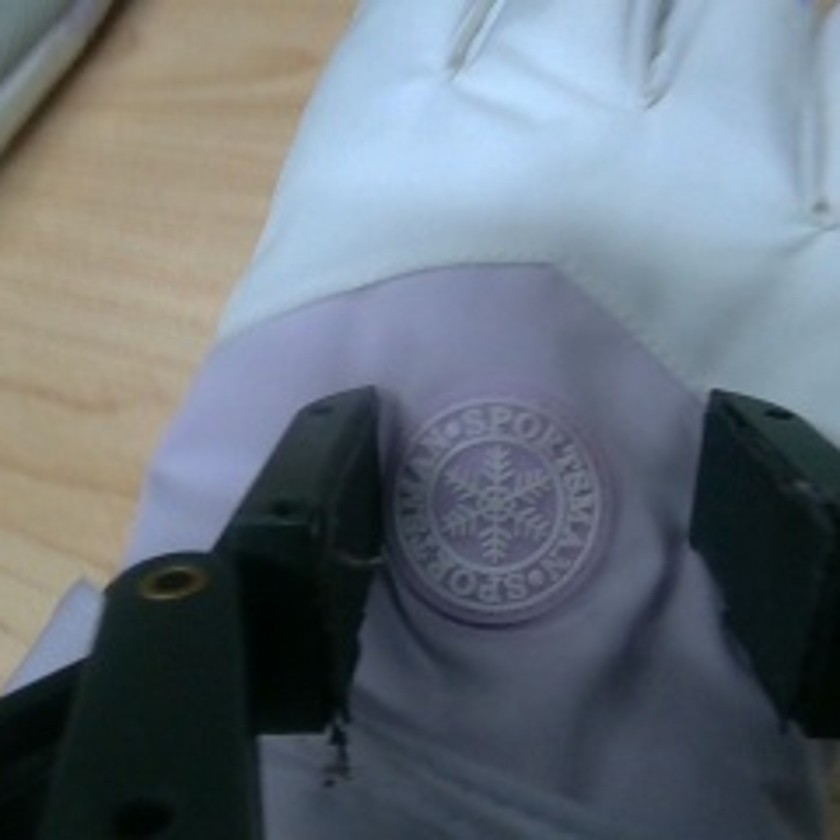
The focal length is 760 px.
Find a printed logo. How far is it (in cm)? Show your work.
Pixel: (498, 488)
Edges: (498, 400), (498, 621)
Size in pixels = 621 − 400 = 221 px
Physical size ≈ 2.8 cm
Depth = focal length × physical size / size in pixels = 760 × 2.8 / 221 = 9.6 cm
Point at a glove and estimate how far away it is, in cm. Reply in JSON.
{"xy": [610, 201], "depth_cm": 11.0}
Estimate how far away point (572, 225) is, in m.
0.108
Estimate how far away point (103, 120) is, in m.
0.183
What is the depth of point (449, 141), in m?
0.115
